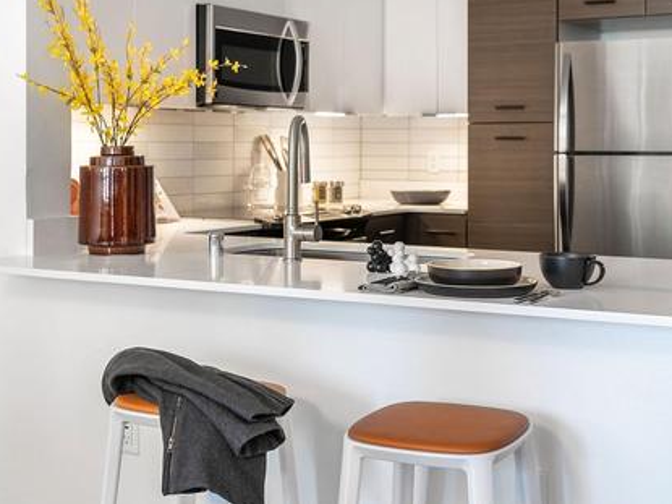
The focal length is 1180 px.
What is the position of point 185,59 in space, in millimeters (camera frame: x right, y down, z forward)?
(-613, -785, 4807)

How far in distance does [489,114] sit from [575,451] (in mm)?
3199

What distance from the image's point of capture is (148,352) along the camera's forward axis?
254 cm

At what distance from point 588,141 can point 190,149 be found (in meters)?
1.82

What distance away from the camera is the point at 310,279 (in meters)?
2.85

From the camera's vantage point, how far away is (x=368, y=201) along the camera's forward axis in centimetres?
654

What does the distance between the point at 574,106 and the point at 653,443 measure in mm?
2844

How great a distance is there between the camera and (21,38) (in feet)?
10.9

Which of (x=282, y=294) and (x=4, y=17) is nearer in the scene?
(x=282, y=294)

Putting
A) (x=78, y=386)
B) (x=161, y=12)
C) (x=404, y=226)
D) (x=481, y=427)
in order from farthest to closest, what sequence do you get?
(x=404, y=226) → (x=161, y=12) → (x=78, y=386) → (x=481, y=427)

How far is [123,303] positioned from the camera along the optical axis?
320 centimetres

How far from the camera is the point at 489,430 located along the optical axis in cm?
238

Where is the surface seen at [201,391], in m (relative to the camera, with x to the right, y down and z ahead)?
(-0.27, 0.28, 2.39)

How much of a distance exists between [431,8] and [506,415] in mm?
3849

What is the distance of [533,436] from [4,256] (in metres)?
1.67

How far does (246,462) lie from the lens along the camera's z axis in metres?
2.45

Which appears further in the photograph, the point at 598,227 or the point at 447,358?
the point at 598,227

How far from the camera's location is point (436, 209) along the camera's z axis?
234 inches

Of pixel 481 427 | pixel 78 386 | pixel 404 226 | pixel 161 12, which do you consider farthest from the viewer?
pixel 404 226

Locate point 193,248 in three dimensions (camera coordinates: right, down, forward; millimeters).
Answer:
(-439, -10, 3644)

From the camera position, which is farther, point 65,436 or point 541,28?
point 541,28

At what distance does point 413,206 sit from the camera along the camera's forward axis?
6.10 metres

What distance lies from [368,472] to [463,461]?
614 millimetres
